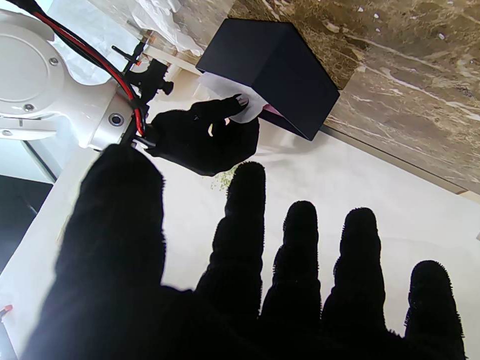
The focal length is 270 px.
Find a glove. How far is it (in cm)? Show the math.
Position in the image: (204, 151)
Opposite edges: (193, 104), (213, 175)
Size in pixels = sqrt((213 - 193)^2 + (175 - 104)^2) = 74 px
True size: about 8.8 cm
Depth = focal length * true size / size in pixels = 270 * 8.8 / 74 = 32.1 cm
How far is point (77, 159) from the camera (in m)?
1.090
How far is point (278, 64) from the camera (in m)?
0.281
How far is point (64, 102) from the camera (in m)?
0.248
